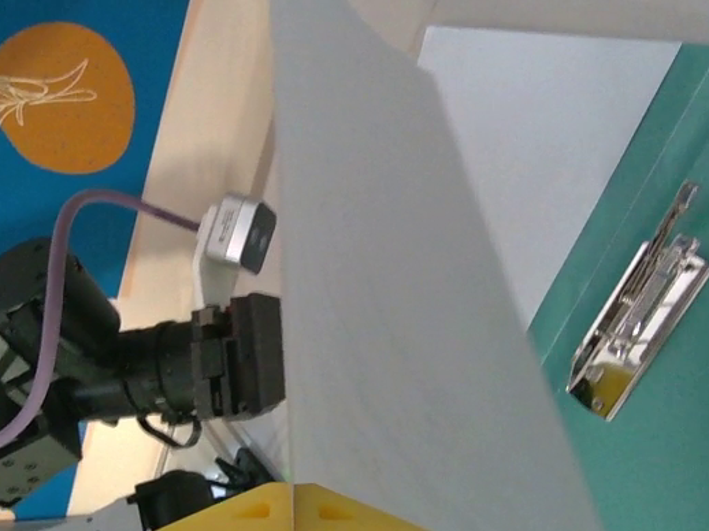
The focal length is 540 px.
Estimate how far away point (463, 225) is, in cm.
37.8
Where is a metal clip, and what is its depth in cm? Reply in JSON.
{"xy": [664, 277], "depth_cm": 28.9}
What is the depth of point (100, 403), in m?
0.332
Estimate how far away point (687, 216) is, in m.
0.286
